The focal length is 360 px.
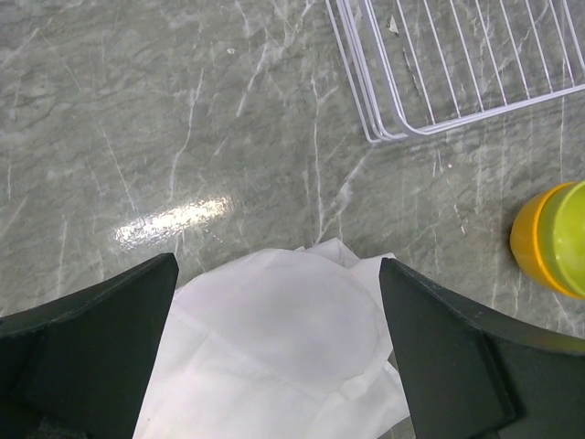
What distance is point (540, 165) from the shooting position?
0.40 metres

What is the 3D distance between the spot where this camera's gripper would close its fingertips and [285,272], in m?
0.16

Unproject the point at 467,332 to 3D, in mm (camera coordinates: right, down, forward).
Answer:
(38, 24, 76)

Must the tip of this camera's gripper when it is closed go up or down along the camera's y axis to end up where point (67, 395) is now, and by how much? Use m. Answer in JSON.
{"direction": "down", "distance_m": 0.021}

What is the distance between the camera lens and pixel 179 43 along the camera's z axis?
1.138 feet

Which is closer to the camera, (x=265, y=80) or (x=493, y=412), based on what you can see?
(x=493, y=412)

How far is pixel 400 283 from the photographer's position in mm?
121

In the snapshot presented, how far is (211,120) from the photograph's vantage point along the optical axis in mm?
347

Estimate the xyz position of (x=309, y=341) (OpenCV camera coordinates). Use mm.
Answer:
(15, 101, 302)

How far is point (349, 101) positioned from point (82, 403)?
0.35m

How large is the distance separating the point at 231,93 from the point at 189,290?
19.3 cm

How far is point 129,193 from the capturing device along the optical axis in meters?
0.33

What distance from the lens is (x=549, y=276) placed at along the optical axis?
1.086 ft

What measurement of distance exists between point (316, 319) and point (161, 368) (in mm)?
136

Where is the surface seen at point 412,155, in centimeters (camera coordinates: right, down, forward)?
(12.8, -7.0, 37.8)

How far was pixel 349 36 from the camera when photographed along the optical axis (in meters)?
0.35

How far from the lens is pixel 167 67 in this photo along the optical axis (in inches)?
13.54

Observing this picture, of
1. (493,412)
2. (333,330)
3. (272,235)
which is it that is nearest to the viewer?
(493,412)

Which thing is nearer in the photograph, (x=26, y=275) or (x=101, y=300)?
(x=101, y=300)

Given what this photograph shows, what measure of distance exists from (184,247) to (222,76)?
0.562 ft

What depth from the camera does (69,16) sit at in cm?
33.3

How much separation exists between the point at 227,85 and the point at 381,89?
161mm

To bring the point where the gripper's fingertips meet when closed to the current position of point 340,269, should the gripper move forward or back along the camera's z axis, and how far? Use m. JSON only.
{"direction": "forward", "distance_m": 0.157}

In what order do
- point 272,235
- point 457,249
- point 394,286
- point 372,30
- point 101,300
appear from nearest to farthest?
1. point 101,300
2. point 394,286
3. point 372,30
4. point 272,235
5. point 457,249

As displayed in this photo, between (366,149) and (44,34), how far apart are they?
32.6 centimetres

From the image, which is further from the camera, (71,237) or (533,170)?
(533,170)

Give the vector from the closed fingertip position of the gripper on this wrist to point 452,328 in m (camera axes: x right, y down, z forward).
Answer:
(0.044, 0.007, -0.066)
